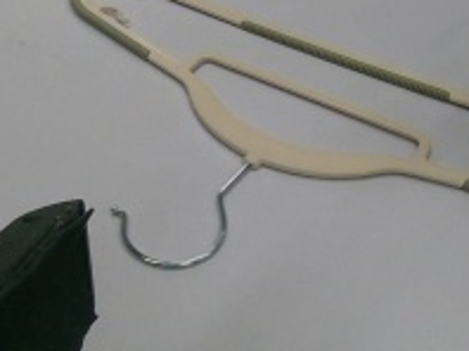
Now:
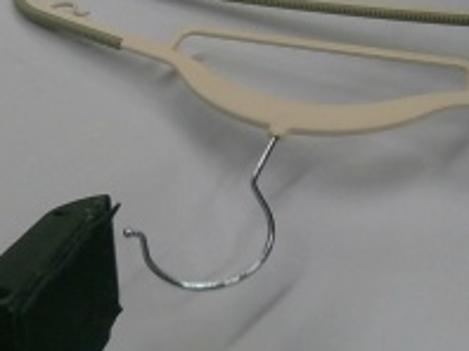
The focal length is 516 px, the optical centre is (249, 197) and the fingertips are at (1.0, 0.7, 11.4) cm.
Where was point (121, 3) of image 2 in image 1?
[159, 14]
